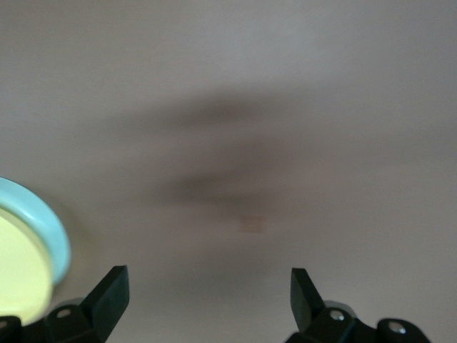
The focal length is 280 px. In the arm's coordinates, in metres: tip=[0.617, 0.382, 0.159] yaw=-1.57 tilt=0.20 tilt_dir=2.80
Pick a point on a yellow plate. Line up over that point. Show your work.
Yellow plate: pixel (26, 267)
Where the gripper would land: (228, 182)
Gap right in the picture ≈ -0.248 m
Gap up in the picture ≈ -0.101 m
Picture right, in the arm's axes = (cos(yaw), sin(yaw)) = (cos(-1.57), sin(-1.57)) = (0.001, -1.000)
Picture up, in the arm's axes = (-sin(yaw), cos(yaw)) = (1.000, 0.001)
Move = gap right * picture right + gap up * picture up = -0.248 * (0.001, -1.000) + (-0.101) * (1.000, 0.001) = (-0.101, 0.248) m
Target = tip + move = (0.617, 0.382) + (-0.101, 0.248) = (0.516, 0.630) m
Length of the move = sqrt((-0.101)^2 + 0.248^2) = 0.268 m
Lined up already (within 0.02 m)? 0.268 >= 0.02, so no
